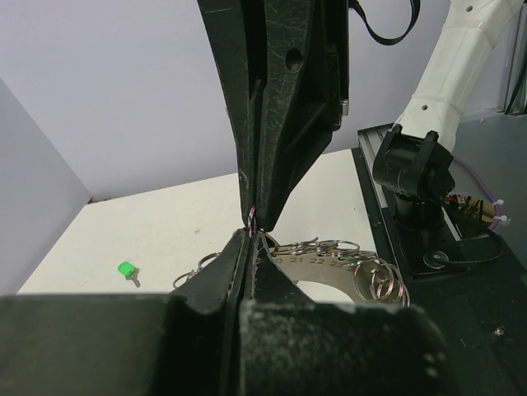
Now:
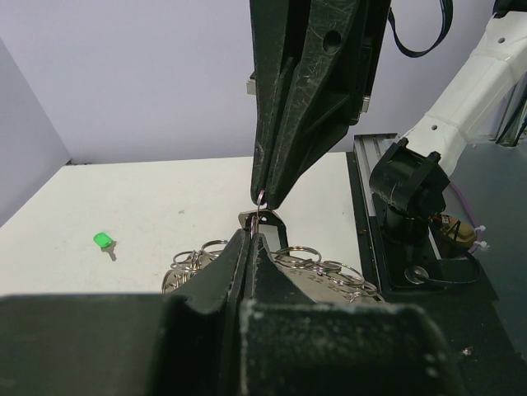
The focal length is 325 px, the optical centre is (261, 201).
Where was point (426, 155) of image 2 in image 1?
[424, 136]
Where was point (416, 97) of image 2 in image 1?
[412, 83]
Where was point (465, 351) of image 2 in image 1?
[497, 331]
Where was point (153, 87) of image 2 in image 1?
[156, 117]
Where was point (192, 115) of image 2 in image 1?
[196, 138]
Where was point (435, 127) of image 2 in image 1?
[425, 107]
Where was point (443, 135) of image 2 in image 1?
[435, 113]
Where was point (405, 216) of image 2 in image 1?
[416, 201]
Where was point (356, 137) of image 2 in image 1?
[359, 132]
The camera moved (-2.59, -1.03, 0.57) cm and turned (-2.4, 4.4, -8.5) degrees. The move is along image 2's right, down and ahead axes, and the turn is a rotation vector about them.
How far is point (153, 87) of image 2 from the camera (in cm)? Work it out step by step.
Match in image 1: (156, 117)
Lens distortion: small
Corrected for the turn = (156, 117) rotated by (2.4, -4.4, 8.5) degrees = (142, 83)
Shift in x = 142 - 153 = -11 px
Pixels from centre = 142 - 261 = -119 px
Depth = (focal length * move right - pixels from centre * move ahead) / shift = (325 * (-2.59) - (-119) * 0.57) / (-11) = (-841.75 - (-67.83)) / (-11) = -773.92 / (-11) = 70.4 cm
